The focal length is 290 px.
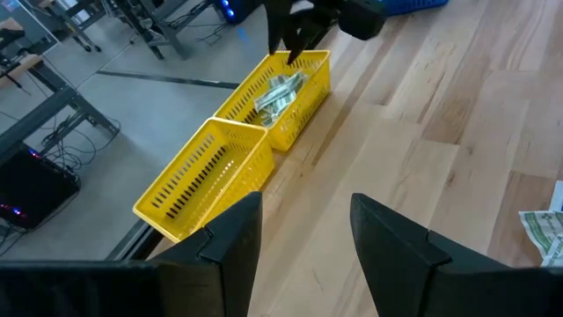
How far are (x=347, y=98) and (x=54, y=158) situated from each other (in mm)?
2839

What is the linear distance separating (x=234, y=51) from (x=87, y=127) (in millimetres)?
1655

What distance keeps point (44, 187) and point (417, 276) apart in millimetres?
2723

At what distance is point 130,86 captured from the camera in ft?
10.810

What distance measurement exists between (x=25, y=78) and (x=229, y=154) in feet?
9.640

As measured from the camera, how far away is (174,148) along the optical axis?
2096 mm

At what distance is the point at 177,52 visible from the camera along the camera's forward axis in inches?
128.25

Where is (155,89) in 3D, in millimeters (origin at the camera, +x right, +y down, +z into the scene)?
(-1334, -742, 2957)

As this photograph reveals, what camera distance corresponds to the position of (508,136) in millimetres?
266

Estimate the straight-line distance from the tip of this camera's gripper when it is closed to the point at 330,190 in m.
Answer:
0.203

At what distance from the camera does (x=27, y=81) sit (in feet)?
7.814

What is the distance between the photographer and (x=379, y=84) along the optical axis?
38.6cm

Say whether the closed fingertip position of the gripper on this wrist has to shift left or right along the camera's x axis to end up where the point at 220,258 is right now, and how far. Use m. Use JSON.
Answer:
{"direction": "left", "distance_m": 0.023}

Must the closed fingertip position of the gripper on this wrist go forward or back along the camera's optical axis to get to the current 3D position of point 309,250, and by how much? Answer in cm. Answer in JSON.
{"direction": "forward", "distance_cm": 16.4}

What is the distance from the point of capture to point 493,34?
36.0 cm

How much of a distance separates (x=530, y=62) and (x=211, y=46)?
3.219 meters

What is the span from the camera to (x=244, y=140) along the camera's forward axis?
0.366m

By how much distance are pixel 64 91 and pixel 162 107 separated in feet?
2.403

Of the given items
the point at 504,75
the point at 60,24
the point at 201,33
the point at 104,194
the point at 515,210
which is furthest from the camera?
the point at 60,24

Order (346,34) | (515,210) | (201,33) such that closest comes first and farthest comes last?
(515,210)
(346,34)
(201,33)

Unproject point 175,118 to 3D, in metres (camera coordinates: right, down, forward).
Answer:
(-0.903, -0.354, 2.385)

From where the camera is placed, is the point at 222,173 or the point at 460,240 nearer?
the point at 460,240

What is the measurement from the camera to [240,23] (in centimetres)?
322.3

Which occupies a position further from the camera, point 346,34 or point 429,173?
point 346,34

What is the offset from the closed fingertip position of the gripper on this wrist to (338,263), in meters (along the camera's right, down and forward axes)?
(0.039, 0.073, 0.145)

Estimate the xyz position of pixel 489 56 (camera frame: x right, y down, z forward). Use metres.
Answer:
(0.248, -0.125, 0.339)

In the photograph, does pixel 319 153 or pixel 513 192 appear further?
pixel 319 153
